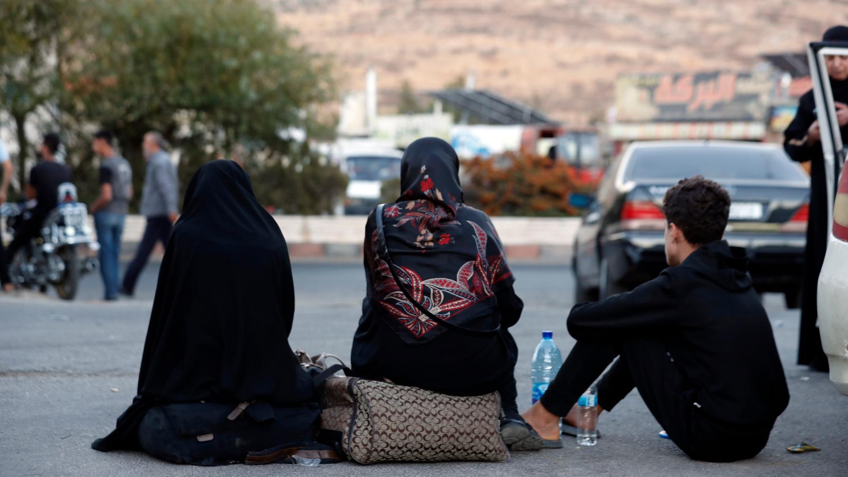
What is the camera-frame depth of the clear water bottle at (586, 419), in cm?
453.1
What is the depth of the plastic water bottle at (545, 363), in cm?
486.7
